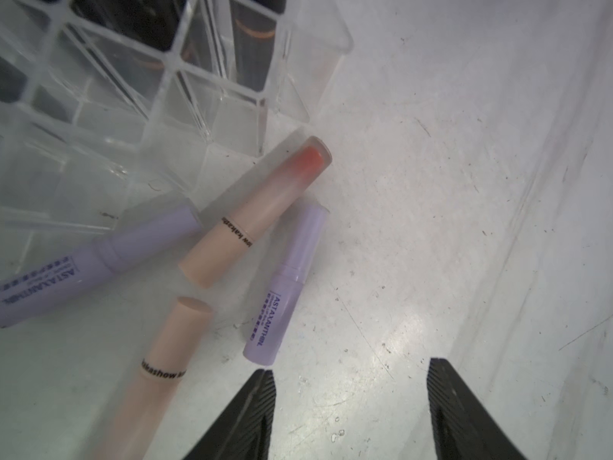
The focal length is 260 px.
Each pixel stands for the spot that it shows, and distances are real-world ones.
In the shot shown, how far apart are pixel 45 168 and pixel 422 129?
0.643 feet

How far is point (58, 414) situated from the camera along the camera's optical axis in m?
0.123

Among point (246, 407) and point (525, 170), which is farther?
point (525, 170)

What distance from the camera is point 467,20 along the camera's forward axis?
0.177 meters

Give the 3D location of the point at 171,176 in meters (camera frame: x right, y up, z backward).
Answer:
(-0.064, 0.024, -0.134)

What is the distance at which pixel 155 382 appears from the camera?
117mm

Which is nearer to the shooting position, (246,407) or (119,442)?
(246,407)

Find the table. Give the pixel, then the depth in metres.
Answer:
(473, 199), 0.174 metres

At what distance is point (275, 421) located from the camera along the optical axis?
141 mm

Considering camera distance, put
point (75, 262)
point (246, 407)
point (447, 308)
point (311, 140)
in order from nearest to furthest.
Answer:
point (246, 407) < point (75, 262) < point (311, 140) < point (447, 308)

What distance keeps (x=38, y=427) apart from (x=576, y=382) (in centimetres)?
34.9

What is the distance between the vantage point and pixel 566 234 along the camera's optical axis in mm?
193

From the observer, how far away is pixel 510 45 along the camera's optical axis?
18.5cm

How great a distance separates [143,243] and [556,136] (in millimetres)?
300

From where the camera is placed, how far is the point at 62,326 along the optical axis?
12.4 centimetres

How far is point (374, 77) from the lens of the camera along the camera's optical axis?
0.159 metres

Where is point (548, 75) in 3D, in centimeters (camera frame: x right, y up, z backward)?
(20.2, 12.1, -19.3)

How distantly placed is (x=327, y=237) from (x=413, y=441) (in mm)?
135
